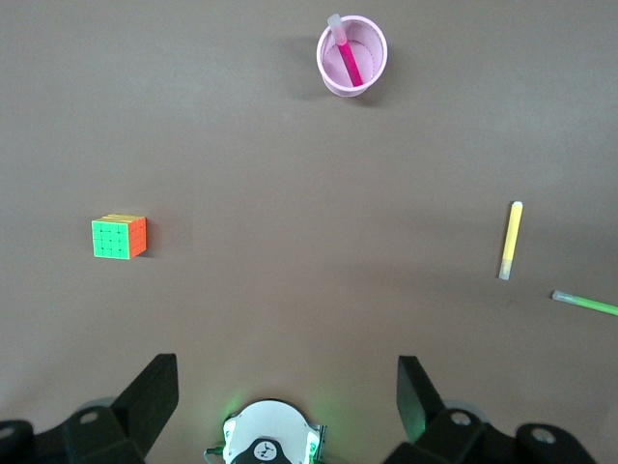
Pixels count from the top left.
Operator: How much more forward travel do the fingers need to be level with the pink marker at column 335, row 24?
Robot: Approximately 315mm.
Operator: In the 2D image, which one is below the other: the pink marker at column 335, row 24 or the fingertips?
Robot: In the 2D image, the fingertips are below the pink marker at column 335, row 24.
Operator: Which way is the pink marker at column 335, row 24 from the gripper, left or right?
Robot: My answer: right.
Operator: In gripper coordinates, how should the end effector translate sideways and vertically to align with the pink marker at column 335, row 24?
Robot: Move 39mm to the right and 293mm up.
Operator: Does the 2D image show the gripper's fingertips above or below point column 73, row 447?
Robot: The gripper's fingertips appear above point column 73, row 447 in the 2D image.
